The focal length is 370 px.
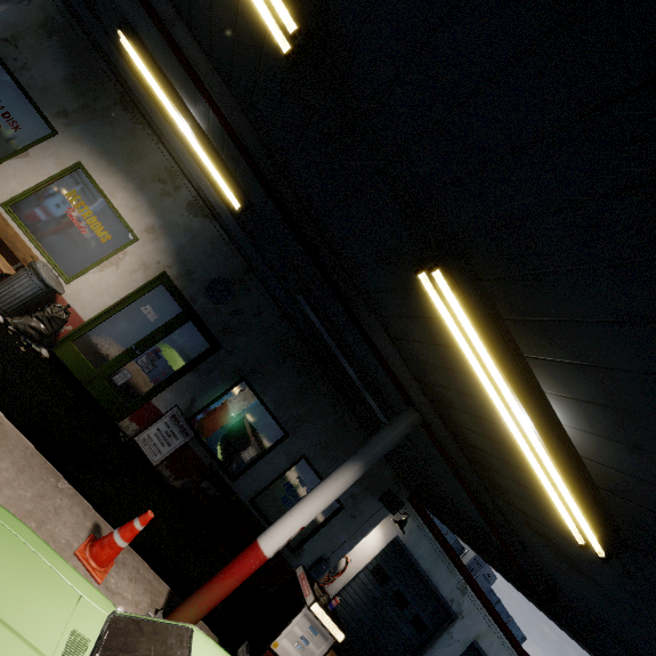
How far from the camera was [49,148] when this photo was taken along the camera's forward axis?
21.5ft

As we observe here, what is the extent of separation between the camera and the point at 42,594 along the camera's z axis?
2.06m

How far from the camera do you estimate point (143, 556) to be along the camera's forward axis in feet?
16.4

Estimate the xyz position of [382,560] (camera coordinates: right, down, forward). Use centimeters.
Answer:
(152, 660, 1038)

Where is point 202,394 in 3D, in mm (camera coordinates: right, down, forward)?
(-2672, 1408, 7609)

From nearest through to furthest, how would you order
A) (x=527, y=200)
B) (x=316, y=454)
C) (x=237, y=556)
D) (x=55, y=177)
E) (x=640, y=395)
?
(x=527, y=200) → (x=640, y=395) → (x=237, y=556) → (x=55, y=177) → (x=316, y=454)

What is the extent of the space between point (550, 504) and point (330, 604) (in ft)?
9.22

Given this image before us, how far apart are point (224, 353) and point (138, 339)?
171 cm

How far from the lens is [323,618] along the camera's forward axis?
423 cm

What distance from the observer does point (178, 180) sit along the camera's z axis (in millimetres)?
7298

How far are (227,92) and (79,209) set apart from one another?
472 centimetres

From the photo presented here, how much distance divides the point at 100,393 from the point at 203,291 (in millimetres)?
2833

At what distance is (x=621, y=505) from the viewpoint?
2876 mm

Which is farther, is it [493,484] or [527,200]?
[493,484]

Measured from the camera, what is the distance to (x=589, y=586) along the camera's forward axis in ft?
14.4

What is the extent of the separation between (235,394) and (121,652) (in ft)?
19.1

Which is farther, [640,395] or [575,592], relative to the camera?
[575,592]

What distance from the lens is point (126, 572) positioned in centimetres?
414

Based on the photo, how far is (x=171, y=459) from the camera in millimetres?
7460

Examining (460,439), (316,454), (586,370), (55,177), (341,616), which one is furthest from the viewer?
(341,616)

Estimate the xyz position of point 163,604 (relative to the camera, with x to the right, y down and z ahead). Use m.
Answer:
(-2.01, 3.37, 4.36)

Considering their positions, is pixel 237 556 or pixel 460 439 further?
pixel 460 439

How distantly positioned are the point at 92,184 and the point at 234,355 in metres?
4.27
